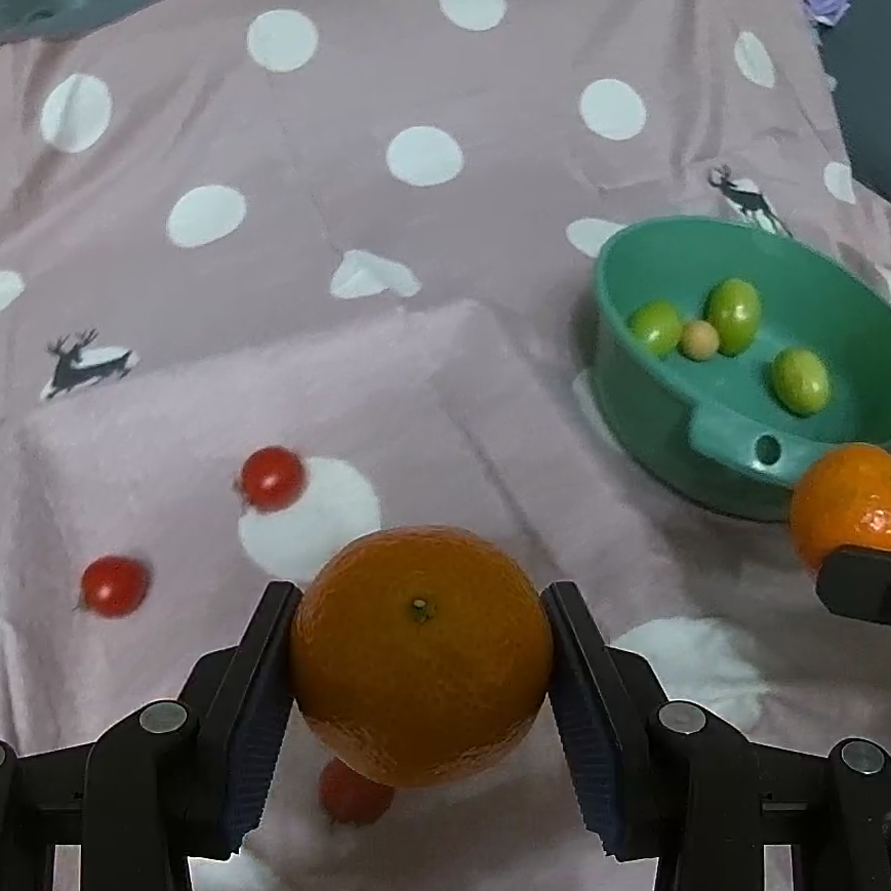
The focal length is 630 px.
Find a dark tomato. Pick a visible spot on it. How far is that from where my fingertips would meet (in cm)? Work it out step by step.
Where the fingertips would meet: pixel (423, 597), depth: about 13.1 cm
Dark tomato: pixel (273, 476), depth: about 29.1 cm
Forward = object depth - fingertip depth = 29.1 - 13.1 = 16.0 cm
Right of the fingertips: about -7.1 cm
Down from the fingertips: about -1.5 cm
Distance = sqrt(forward^2 + right^2 + down^2) = sqrt(16.0^2 + (-7.1)^2 + (-1.5)^2) = 17.6 cm
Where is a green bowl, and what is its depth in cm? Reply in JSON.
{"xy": [705, 424], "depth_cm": 24.1}
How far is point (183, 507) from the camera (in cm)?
30.0
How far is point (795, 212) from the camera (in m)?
0.54
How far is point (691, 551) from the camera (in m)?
0.28
